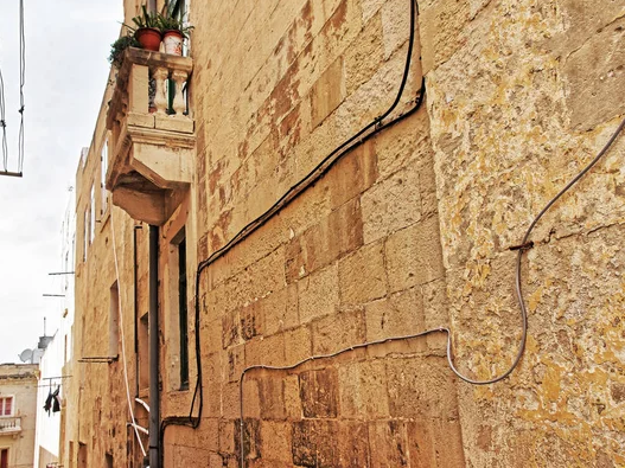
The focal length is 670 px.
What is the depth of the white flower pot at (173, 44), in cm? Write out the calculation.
Edges: (173, 30), (173, 54)
Physical size ≈ 23.4 cm
Size in the image = 54 − 30 = 24 px
Distance from the camera = focal length × physical size ÷ size in the image = 670 × 23.4 ÷ 24 = 653.2 cm
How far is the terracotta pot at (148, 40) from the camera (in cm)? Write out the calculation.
Edges: (135, 39), (161, 39)
Physical size ≈ 24.9 cm
Size in the image = 161 − 135 = 26 px
Distance from the camera = focal length × physical size ÷ size in the image = 670 × 24.9 ÷ 26 = 641.7 cm
